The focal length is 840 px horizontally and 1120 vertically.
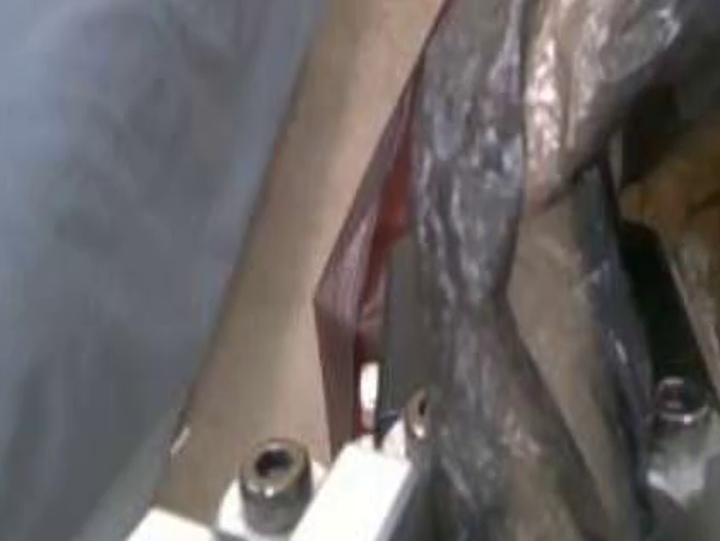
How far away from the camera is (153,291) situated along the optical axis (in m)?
0.537

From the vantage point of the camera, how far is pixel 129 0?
1.744 ft

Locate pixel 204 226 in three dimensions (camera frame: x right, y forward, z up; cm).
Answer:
(-10.8, 60.1, 2.4)

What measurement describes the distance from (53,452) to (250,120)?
11.08 inches

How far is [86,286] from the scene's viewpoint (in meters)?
0.470

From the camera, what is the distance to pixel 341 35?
1.013 meters

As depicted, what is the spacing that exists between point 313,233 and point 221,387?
157mm

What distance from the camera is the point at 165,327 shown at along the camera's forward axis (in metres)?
0.555

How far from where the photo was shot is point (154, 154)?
1.759ft

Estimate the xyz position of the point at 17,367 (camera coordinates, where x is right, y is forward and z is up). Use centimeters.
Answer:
(-16.5, 42.6, -3.4)

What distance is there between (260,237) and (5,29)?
36.5 centimetres

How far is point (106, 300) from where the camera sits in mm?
488

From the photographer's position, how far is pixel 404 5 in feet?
3.373

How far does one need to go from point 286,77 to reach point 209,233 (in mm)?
188
